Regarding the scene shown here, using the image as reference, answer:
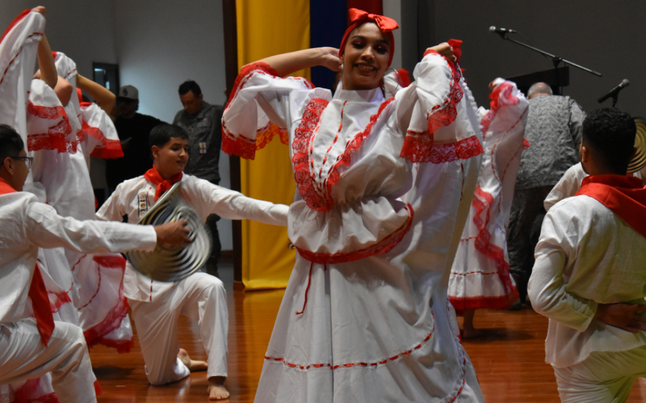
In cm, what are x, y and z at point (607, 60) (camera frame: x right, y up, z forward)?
(309, 153, 835)

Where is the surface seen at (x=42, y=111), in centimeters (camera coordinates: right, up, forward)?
(-127, 41, 346)

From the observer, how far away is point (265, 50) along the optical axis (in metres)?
6.89

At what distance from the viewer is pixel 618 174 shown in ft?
7.63

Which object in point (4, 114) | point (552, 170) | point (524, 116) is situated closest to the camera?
point (4, 114)

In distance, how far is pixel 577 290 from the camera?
7.37ft

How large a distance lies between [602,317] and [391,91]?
3.10 ft

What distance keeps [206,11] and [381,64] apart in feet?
23.8

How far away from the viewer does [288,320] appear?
7.74ft

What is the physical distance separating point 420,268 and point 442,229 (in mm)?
133

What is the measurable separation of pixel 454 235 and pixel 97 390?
1831mm

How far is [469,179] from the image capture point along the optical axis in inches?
91.0

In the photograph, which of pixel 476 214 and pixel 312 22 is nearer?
pixel 476 214

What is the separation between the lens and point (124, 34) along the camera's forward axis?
31.0 feet

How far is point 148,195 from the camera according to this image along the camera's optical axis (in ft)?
13.2

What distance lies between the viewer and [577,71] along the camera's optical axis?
8595 mm

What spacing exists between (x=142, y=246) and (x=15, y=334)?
50 centimetres

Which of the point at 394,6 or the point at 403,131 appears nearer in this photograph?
the point at 403,131

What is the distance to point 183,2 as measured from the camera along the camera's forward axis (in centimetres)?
929

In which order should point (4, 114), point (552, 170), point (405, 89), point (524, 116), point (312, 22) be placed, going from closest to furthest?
1. point (405, 89)
2. point (4, 114)
3. point (524, 116)
4. point (552, 170)
5. point (312, 22)

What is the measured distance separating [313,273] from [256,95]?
67 centimetres

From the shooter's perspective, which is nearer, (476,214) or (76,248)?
(76,248)

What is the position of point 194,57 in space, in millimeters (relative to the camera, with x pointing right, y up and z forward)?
(-1567, 1755, 9293)
